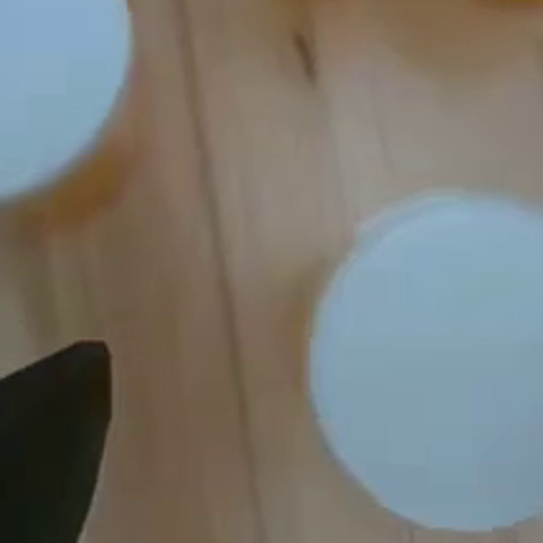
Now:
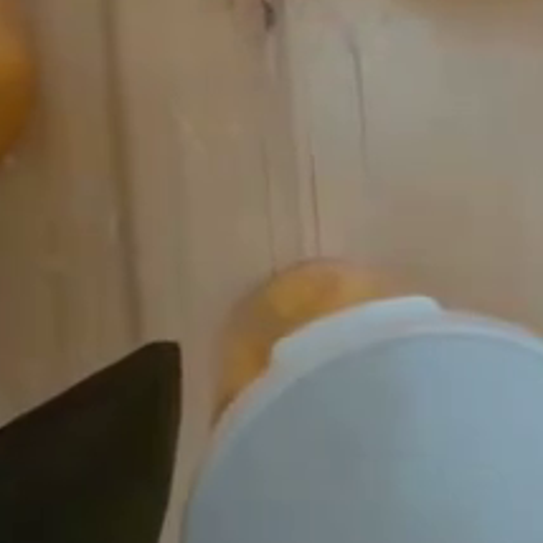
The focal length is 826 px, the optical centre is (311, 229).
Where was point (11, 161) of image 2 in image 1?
[128, 194]
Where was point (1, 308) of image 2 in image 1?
[126, 308]
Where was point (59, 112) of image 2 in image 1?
[161, 155]
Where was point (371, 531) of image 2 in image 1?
[445, 339]
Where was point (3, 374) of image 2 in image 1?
[131, 360]
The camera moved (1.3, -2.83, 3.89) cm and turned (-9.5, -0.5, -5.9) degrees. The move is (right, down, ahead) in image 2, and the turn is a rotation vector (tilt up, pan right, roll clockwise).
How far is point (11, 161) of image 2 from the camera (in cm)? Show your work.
In image 1: (128, 194)
Lens distortion: small
With the camera's turn undone = (128, 194) rotated by (9.5, 0.5, 5.9) degrees = (143, 36)
Parallax in x = 143 - 11 = 132 px
Pixels from centre = 143 - 311 = -168 px
Depth = (focal length * move right - pixels from centre * move ahead) / parallax = (826 * 1.3 - (-168) * 3.89) / 132 = (1073.8 - (-653.52)) / 132 = 1727.32 / 132 = 13.1 cm
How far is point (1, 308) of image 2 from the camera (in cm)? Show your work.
In image 1: (126, 308)
Lens distortion: small
With the camera's turn undone = (126, 308) rotated by (9.5, 0.5, 5.9) degrees = (134, 152)
Parallax in y = 152 - 308 = -156 px
Pixels from centre = 152 - 229 = -77 px
Depth = (focal length * move down - pixels from centre * move ahead) / parallax = (826 * (-2.83) - (-77) * 3.89) / (-156) = (-2337.58 - (-299.53)) / (-156) = -2038.05 / (-156) = 13.1 cm
